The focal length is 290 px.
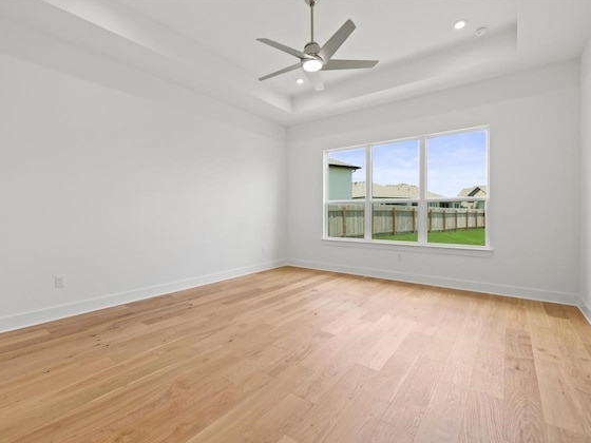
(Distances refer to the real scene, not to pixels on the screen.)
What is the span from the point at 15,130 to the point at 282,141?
416cm

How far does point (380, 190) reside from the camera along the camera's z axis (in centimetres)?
509

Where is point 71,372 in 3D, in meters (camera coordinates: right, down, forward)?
(-1.53, 1.04, 1.88)

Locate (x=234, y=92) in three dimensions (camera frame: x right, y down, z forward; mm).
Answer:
(-908, -1910, 4203)

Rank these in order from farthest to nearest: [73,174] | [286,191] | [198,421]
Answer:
[286,191] > [73,174] > [198,421]

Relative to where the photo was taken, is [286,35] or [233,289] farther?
[233,289]

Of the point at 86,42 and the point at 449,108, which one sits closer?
the point at 86,42

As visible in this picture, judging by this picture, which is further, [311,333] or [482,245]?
[482,245]

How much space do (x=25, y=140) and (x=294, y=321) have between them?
10.3ft

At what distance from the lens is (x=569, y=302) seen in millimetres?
3559

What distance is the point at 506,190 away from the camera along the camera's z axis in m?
3.93

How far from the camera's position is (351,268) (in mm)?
5189

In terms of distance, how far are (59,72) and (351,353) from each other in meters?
3.88

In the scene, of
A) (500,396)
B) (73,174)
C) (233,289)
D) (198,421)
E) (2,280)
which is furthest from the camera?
(233,289)

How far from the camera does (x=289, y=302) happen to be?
352 cm

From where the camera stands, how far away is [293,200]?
5941 millimetres

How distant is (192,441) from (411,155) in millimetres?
4675

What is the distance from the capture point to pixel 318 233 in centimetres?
561

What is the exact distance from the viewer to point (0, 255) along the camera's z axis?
8.12 ft

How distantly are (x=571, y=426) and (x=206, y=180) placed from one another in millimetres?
4286

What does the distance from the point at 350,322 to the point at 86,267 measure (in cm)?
290

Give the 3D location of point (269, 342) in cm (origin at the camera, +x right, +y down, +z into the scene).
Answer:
(-22, 102, 241)

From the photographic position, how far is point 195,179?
13.8 feet
